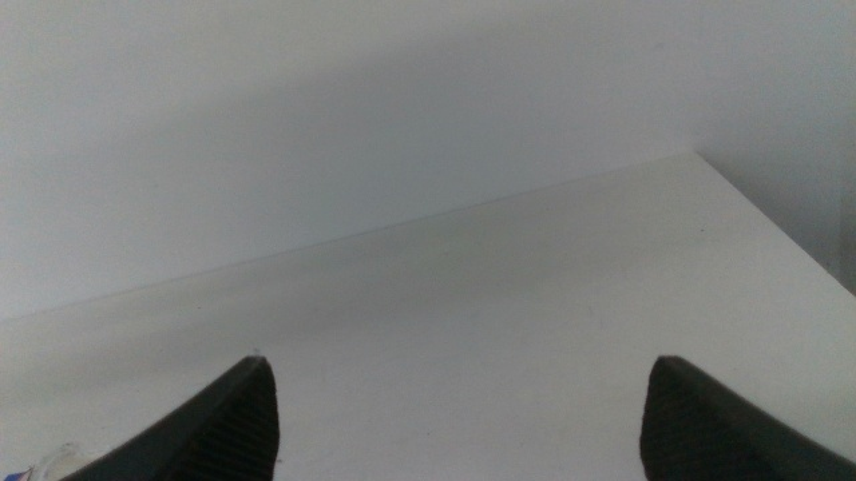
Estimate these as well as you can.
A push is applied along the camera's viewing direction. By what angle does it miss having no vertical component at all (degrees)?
26 degrees
